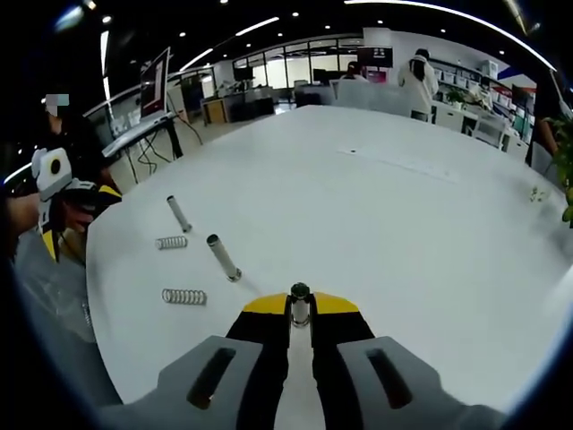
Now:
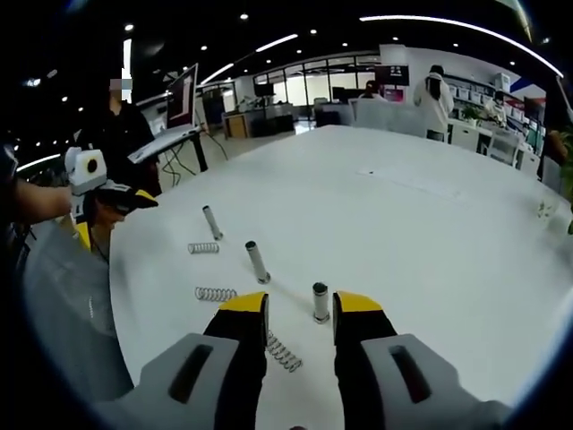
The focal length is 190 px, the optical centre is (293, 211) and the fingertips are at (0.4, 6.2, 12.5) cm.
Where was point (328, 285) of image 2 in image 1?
[308, 286]
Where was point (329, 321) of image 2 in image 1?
[308, 323]
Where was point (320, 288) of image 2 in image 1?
[302, 291]
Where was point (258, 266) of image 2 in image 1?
[224, 262]
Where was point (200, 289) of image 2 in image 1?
[168, 291]
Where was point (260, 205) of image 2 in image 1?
[232, 191]
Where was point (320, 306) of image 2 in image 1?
[300, 310]
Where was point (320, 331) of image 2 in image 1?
[299, 333]
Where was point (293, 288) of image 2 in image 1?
[265, 284]
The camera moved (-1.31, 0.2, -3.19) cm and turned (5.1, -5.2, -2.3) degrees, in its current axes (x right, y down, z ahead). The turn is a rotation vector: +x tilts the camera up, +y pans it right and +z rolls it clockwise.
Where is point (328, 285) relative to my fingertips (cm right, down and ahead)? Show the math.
Match in image 1: (308, 286)
Lens distortion: too large to triangulate
Estimated depth ≈ 20.1 cm
Right of the camera ≈ 3.9 cm
Down from the camera ≈ 8.3 cm
From the fingertips = (right, down, depth) - fingertips = (3.9, 8.3, 20.1) - (0.4, 6.2, 12.5) = (3.5, 2.1, 7.6) cm
Between the fingers? no
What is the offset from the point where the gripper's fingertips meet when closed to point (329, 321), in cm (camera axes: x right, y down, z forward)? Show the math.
Match in image 1: (308, 323)
Lens distortion: noticeable, but triangulation still works here
Without the rotation = (308, 323) rotated by (-5.1, 5.2, 2.3) degrees = (322, 349)
Disparity in y = 349 - 321 = 28 px
Pixels from centre = 349 - 211 = 138 px
Depth = (focal length * move down - pixels from centre * move ahead) / disparity = (190 * 0.2 - 138 * (-3.19)) / 28 = (38 - (-440.22)) / 28 = 478.22 / 28 = 17.1 cm
Right of the camera ≈ 3.7 cm
Down from the camera ≈ 11.3 cm
From the fingertips = (right, down, depth) - fingertips = (3.7, 11.3, 17.1) - (0.4, 6.2, 12.5) = (3.3, 5.1, 4.6) cm
Between the fingers? no
